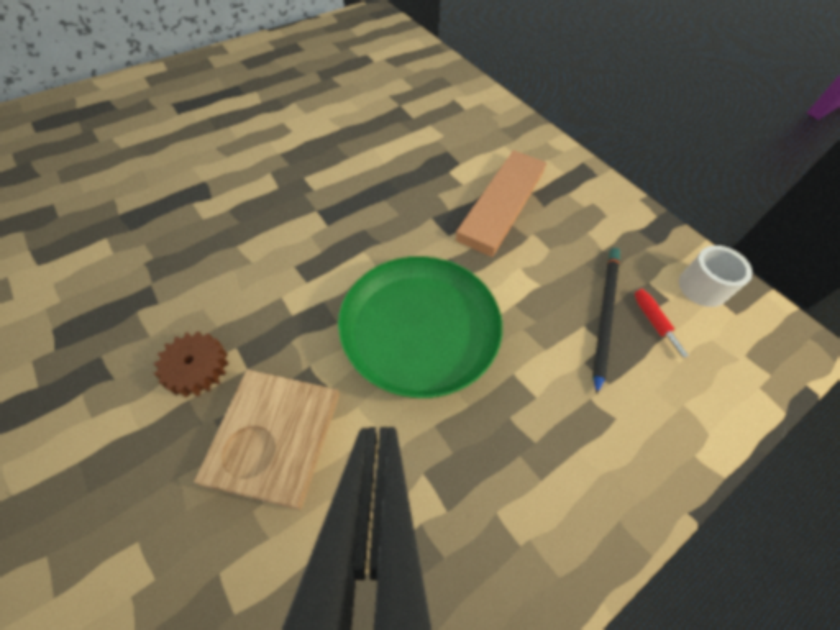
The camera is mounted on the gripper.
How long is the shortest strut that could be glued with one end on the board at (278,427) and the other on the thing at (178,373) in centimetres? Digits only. 1.4
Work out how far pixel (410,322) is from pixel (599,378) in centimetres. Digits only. 11.4
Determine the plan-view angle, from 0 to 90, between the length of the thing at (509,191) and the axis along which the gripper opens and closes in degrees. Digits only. 60
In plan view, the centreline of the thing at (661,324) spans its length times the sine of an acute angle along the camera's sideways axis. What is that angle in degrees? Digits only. 22
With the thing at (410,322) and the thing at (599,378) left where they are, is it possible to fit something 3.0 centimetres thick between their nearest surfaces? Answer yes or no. yes
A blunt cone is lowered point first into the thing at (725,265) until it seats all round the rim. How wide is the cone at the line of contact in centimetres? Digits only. 2.6
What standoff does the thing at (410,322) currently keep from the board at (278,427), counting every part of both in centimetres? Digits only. 1.4
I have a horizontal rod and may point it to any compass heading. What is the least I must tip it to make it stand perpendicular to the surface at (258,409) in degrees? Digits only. 90
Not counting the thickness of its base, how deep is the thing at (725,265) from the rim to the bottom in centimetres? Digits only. 2.0
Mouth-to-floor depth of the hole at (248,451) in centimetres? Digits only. 0.5
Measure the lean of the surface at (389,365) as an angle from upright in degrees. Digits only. 90
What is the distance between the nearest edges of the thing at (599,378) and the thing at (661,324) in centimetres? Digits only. 1.2
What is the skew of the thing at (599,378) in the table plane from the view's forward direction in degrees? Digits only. 15
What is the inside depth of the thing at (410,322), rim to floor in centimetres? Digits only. 1.2
